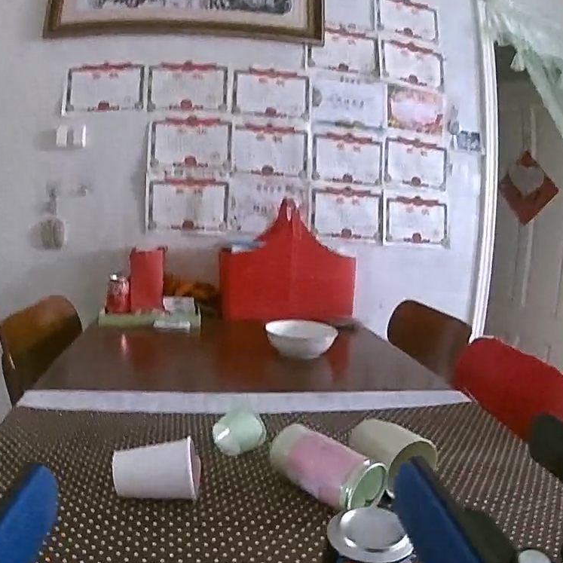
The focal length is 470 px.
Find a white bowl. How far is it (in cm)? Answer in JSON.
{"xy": [300, 340], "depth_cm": 102.0}
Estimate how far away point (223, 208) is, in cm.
151.7
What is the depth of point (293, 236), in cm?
135.0
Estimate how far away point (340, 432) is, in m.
0.689
